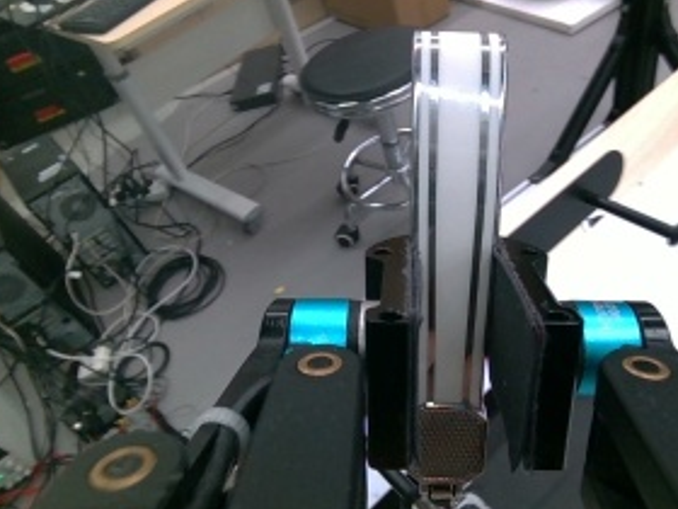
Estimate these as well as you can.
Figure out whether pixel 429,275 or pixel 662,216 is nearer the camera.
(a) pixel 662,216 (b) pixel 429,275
(b) pixel 429,275
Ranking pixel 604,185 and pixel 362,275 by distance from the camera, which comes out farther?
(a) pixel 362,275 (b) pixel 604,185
(a) pixel 362,275
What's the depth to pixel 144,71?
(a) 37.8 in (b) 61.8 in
(b) 61.8 in
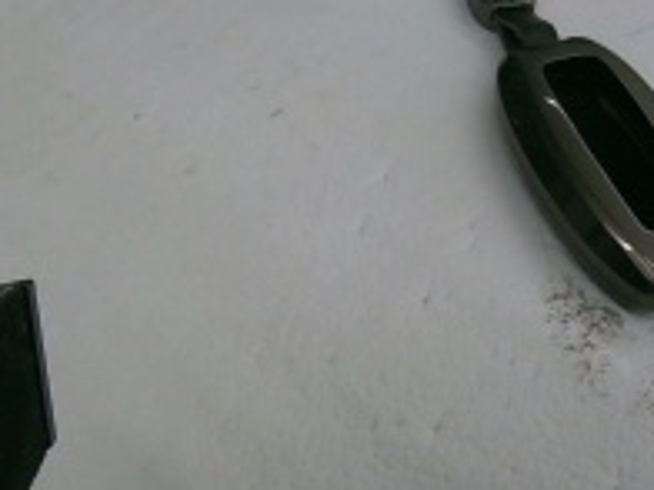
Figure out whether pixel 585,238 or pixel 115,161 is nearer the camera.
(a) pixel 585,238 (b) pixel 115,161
(a) pixel 585,238
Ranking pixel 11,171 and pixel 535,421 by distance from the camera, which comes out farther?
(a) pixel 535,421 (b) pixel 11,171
(b) pixel 11,171
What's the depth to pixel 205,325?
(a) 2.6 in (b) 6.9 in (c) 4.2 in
(b) 6.9 in
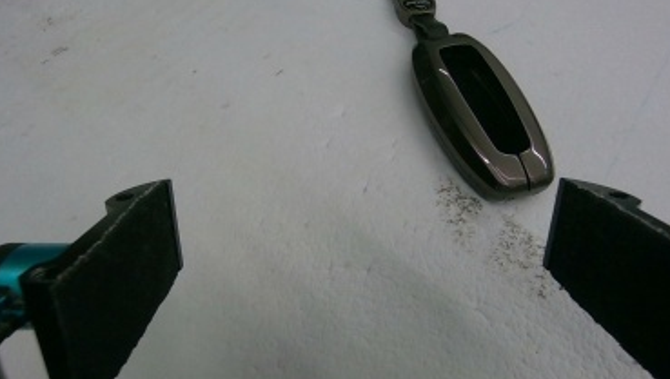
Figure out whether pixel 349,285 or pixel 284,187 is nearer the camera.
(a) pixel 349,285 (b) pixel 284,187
(a) pixel 349,285
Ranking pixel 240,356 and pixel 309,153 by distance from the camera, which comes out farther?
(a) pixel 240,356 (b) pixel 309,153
(b) pixel 309,153
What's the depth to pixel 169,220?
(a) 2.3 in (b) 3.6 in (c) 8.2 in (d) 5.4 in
(b) 3.6 in
